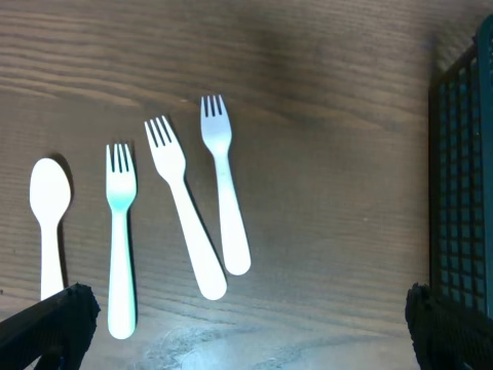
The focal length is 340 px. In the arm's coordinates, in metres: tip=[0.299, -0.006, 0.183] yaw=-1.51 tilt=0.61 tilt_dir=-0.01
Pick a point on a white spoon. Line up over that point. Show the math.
White spoon: at (50, 195)
Where the gripper would land: (236, 258)
Error right in the picture: about -0.159 m
Error up in the picture: about 0.052 m
Picture right, in the arm's axes = (cos(yaw), sin(yaw)) = (cos(-1.51), sin(-1.51)) = (0.061, -0.998)
Picture up, in the arm's axes = (-sin(yaw), cos(yaw)) = (0.998, 0.061)
Move = error right * picture right + error up * picture up = -0.159 * (0.061, -0.998) + 0.052 * (0.998, 0.061) = (0.042, 0.162) m
Goal = tip + move = (0.299, -0.006) + (0.042, 0.162) = (0.341, 0.156) m
Length of the move = sqrt(0.042^2 + 0.162^2) = 0.167 m
Lined up before moving (within 0.02 m)? 0.167 >= 0.02, so no
